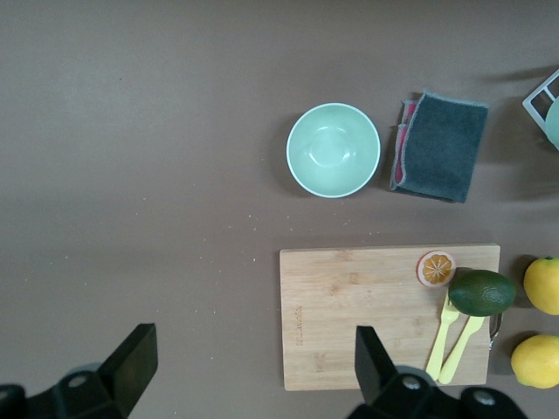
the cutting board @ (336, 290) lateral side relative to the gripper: right
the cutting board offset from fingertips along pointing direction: 336 millimetres
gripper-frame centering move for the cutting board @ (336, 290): right: 97 millimetres and down: 100 millimetres
